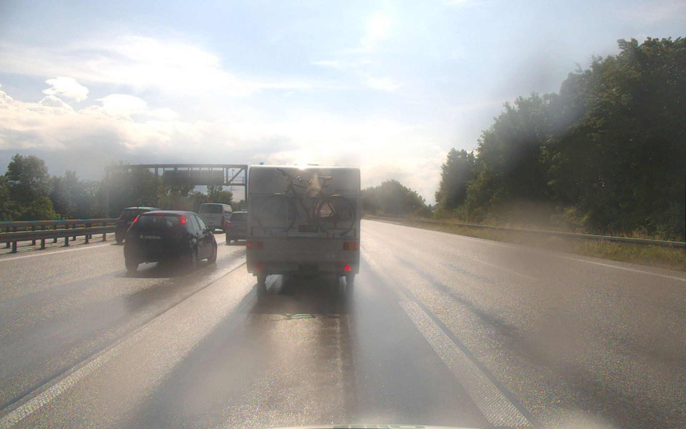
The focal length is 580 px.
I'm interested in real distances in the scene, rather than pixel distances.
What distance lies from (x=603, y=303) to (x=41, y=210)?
244 feet

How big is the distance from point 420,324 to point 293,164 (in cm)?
445

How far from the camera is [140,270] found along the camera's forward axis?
14.7 metres

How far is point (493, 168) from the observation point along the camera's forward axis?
4302cm

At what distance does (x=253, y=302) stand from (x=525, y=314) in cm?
474

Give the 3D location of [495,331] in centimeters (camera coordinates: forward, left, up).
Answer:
(756, -193, -151)

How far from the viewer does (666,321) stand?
27.3 feet

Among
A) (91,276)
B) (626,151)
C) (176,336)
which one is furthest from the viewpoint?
(626,151)

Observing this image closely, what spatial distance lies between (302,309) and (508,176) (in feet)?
130

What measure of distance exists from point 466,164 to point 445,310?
5839cm

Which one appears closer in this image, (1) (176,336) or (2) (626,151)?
(1) (176,336)

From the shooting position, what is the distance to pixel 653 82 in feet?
76.2

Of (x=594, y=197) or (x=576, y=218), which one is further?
(x=576, y=218)

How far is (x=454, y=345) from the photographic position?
6654 millimetres

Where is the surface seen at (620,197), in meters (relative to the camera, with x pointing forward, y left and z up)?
(29.46, -13.89, 0.65)

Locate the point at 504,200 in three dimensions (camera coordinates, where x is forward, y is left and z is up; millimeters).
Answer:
(46366, -12546, 845)

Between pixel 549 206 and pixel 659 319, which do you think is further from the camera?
pixel 549 206

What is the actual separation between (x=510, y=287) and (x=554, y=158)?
77.4 feet

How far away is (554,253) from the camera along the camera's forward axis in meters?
23.0

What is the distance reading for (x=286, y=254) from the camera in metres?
10.6

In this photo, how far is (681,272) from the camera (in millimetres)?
15703

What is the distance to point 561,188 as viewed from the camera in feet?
118

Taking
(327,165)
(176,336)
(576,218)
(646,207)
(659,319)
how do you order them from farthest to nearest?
(576,218) → (646,207) → (327,165) → (659,319) → (176,336)
